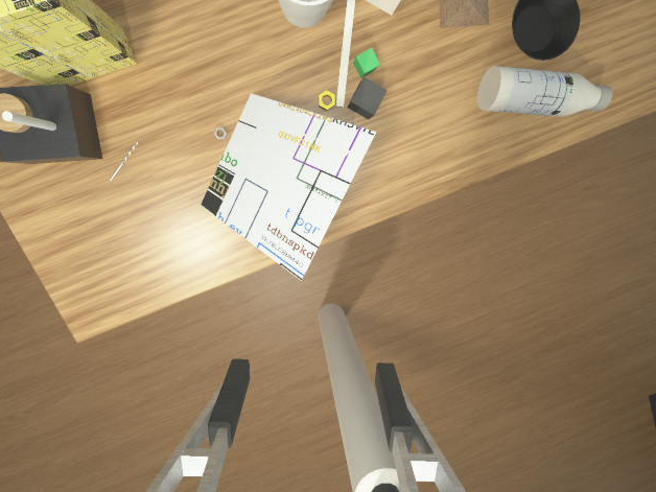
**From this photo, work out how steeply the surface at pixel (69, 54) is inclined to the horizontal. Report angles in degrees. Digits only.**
90

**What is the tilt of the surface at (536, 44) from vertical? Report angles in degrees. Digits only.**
89

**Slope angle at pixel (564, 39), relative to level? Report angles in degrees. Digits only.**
54

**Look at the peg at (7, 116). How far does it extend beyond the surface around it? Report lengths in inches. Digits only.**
2

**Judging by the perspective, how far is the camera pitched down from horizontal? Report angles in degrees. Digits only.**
78

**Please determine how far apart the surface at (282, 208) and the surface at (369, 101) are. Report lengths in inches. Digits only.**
7

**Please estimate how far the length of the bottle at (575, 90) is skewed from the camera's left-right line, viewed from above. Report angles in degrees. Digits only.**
3

